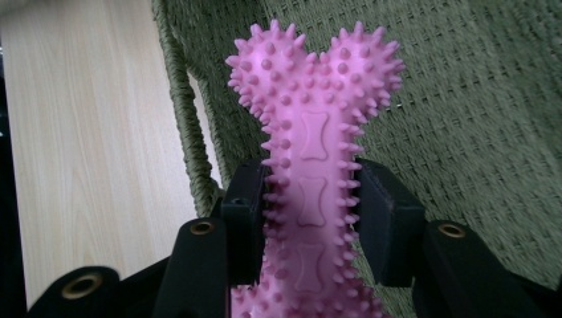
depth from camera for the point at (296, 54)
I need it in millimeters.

Approx. 83 mm

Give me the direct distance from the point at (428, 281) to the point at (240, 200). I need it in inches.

Approx. 1.9 in

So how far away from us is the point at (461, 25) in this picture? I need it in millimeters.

Approx. 242 mm

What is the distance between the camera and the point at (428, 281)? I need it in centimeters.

Approx. 6.4 cm

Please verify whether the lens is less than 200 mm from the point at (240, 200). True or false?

True

